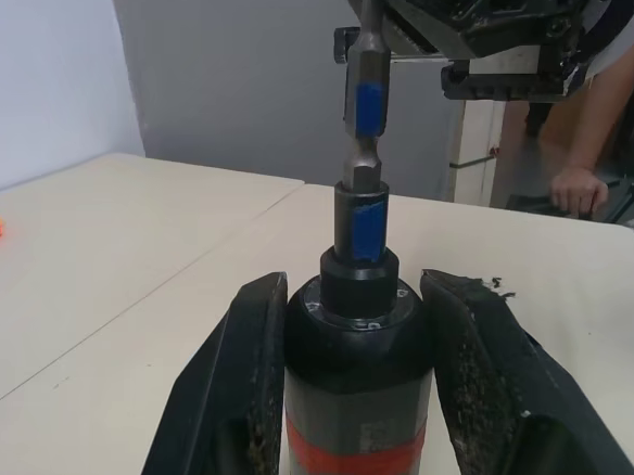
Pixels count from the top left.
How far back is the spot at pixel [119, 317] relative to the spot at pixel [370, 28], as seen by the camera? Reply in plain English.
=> Roughly 25 centimetres farther from the camera.
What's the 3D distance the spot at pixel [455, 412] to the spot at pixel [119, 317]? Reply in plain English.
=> They're about 31 centimetres apart.
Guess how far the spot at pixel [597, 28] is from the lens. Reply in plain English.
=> 13 centimetres, roughly.
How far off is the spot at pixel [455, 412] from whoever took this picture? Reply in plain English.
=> The camera is 8 centimetres from the spot at pixel [455, 412].
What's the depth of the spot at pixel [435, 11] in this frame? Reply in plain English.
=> Approximately 9 centimetres.
